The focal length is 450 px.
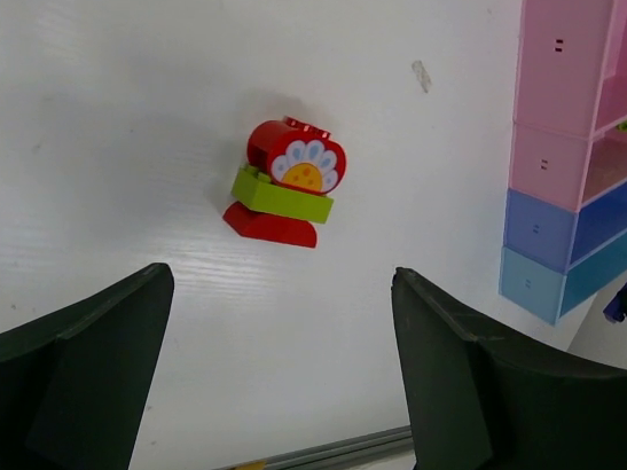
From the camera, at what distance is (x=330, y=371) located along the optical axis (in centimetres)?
44.9

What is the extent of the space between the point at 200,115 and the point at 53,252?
12.0 cm

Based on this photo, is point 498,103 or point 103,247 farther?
point 498,103

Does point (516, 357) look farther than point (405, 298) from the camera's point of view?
No

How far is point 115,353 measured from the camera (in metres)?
0.104

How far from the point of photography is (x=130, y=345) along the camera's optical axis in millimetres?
113

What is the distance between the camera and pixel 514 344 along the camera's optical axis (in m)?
0.084

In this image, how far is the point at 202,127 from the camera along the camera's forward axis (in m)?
0.278

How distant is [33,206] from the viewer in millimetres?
243

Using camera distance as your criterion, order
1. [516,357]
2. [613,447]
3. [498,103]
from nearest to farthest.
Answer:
[613,447], [516,357], [498,103]

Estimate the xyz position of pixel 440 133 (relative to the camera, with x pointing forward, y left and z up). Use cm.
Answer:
(39.6, -11.1, 8.9)

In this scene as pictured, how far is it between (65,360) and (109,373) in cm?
2.1

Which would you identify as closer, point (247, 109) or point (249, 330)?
point (247, 109)

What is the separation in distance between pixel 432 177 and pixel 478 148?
6.0 cm

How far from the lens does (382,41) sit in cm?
32.5

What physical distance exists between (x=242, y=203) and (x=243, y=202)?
0.013m

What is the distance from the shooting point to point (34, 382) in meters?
0.073

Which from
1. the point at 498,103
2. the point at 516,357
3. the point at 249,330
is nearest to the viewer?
the point at 516,357

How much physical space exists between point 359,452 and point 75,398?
1.693 feet

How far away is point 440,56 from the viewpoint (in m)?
0.360

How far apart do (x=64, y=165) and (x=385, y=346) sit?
357 mm

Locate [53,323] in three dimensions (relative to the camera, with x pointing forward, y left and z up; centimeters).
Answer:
(9.1, 5.4, -1.9)

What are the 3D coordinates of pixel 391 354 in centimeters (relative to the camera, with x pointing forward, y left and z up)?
(49.6, -8.4, -13.0)
